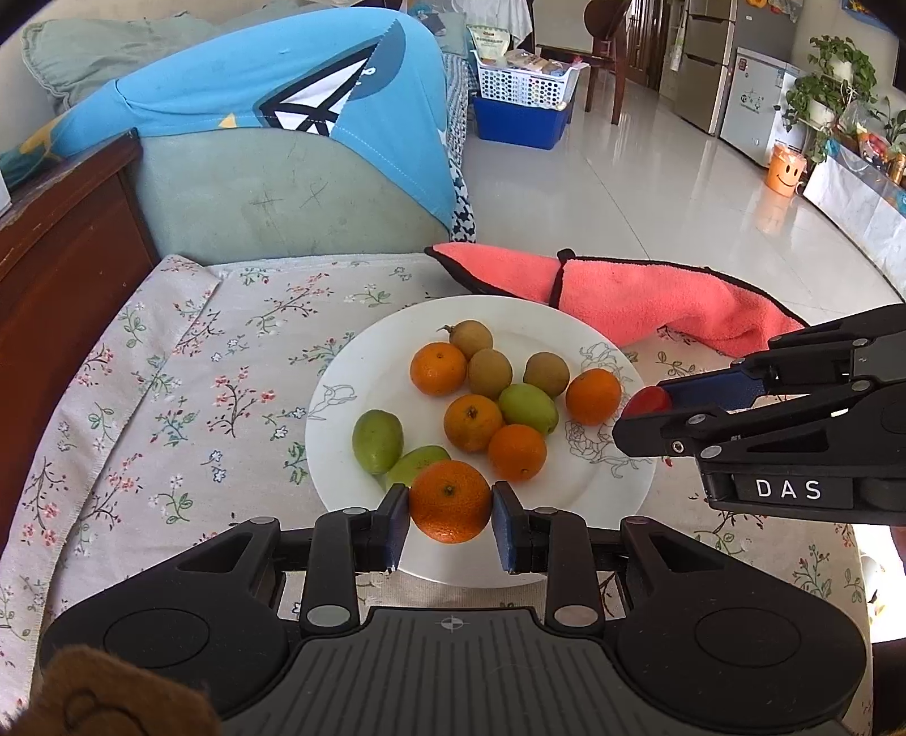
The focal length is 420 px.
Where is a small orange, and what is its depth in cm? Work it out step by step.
Pixel: (448, 496)
Opposite edges: (449, 460), (449, 543)
Size in pixels = 543 - 460 = 83 px
Real size: about 2.9 cm
Depth = focal length * real size / size in pixels = 420 * 2.9 / 83 = 14.7 cm
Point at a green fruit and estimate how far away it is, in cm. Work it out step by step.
Pixel: (379, 430)
Opposite edges: (377, 410), (377, 474)
Size in pixels = 474 - 410 = 64 px
Real size: about 3.4 cm
Depth = focal length * real size / size in pixels = 420 * 3.4 / 64 = 22.3 cm
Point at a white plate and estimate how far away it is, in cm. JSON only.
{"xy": [586, 476], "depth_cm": 21.9}
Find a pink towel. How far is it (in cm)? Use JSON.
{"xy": [624, 300], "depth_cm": 28.5}
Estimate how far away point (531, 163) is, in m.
1.397
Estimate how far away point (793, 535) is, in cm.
19.2
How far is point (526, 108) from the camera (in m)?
1.380
